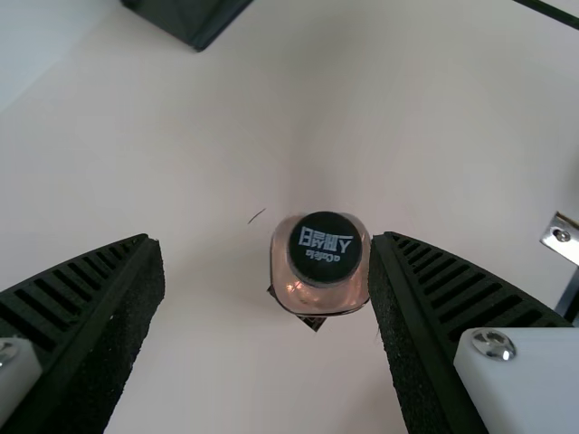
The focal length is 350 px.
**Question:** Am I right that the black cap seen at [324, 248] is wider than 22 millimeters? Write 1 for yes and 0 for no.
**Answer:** 1

